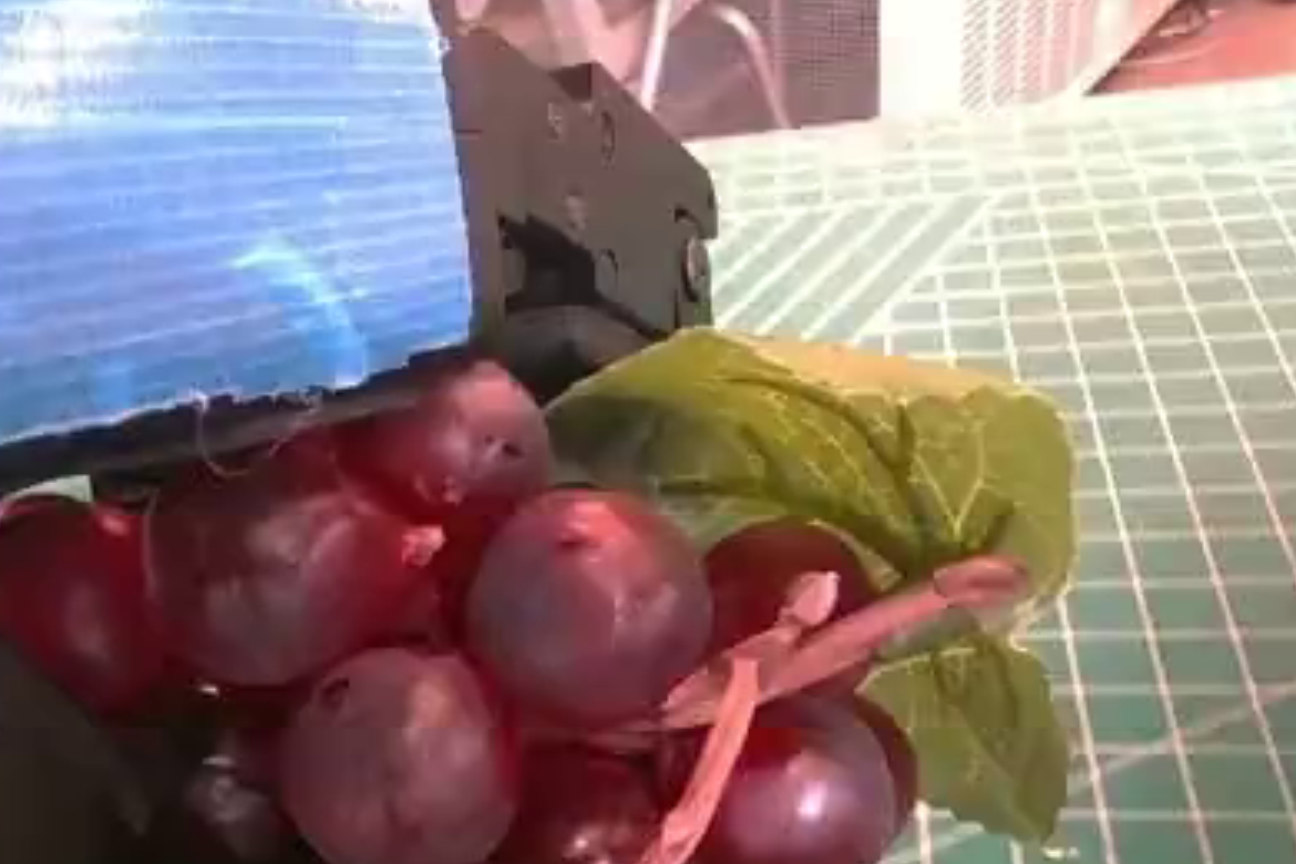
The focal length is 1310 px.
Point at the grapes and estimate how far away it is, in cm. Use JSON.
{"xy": [483, 759], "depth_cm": 9.5}
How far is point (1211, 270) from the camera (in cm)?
21.8
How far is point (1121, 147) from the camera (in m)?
0.254
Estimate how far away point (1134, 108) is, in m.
0.264
